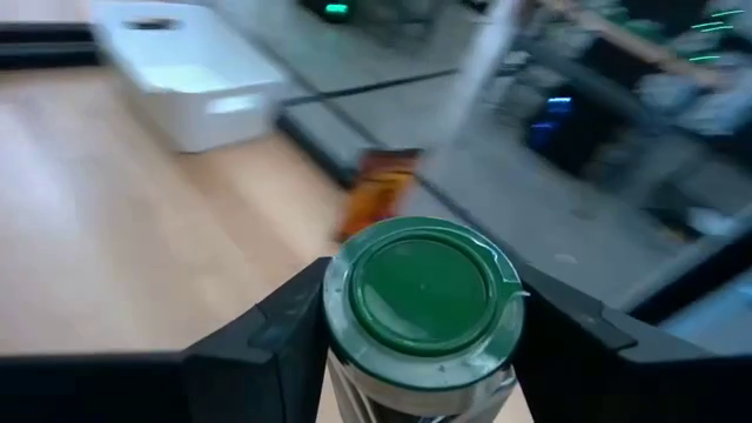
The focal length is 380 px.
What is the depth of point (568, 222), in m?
2.180
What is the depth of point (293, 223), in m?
0.397
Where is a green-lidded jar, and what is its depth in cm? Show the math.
Pixel: (424, 306)
Endpoints: (327, 316), (523, 316)
Size in the image = 523 - 327 = 196 px
Real size ≈ 4.0 cm
Depth = focal length * real size / size in the image = 380 * 4.0 / 196 = 7.8 cm
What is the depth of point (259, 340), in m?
0.060
